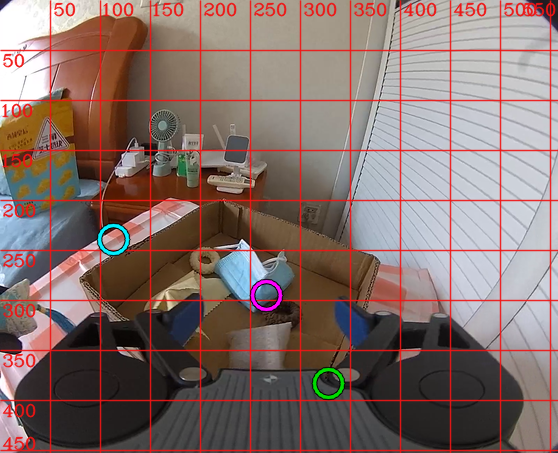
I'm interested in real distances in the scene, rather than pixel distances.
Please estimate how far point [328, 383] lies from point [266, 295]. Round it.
23 cm

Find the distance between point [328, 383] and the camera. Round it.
5 cm

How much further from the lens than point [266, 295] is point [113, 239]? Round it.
10 cm

